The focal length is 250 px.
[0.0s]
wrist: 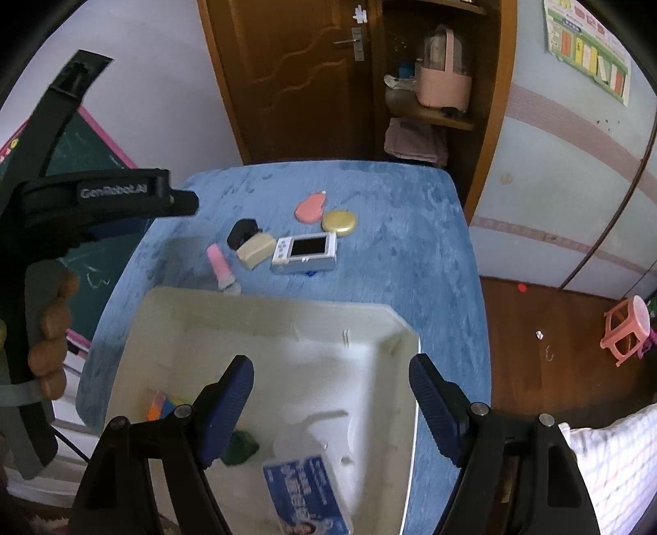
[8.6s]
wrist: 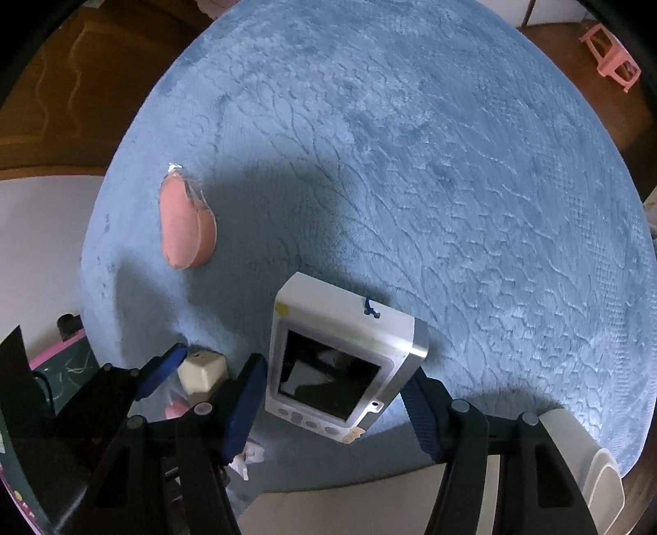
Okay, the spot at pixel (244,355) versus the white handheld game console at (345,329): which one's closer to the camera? The white handheld game console at (345,329) is nearer.
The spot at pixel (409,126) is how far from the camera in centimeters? Maybe 10.7 centimeters.
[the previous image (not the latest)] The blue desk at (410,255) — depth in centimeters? The blue desk at (410,255) sits about 34.9 centimeters away.
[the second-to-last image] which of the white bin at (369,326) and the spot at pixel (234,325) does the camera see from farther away The spot at pixel (234,325).
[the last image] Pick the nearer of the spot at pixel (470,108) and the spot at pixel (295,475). The spot at pixel (470,108) sits closer.
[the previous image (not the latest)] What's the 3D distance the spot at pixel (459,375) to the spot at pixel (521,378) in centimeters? approx 88.4 centimeters
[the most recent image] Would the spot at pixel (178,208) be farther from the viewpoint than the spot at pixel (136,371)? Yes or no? Yes.
